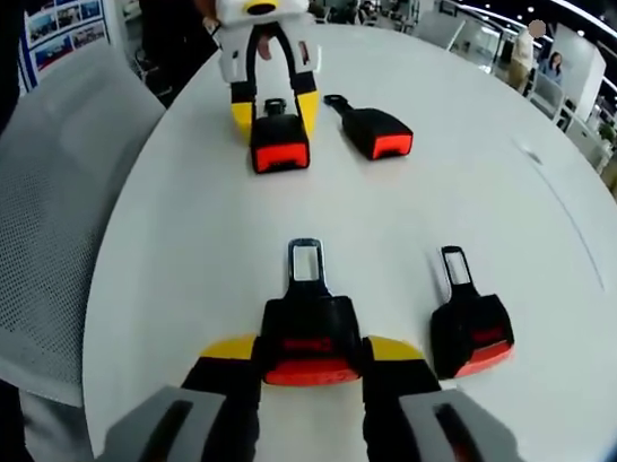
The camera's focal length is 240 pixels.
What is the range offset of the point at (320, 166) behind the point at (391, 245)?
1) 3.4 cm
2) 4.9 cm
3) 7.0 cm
2) 4.9 cm
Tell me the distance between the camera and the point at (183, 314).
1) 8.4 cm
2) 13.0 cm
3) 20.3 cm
2) 13.0 cm
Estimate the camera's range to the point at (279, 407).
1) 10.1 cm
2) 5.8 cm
1) 10.1 cm
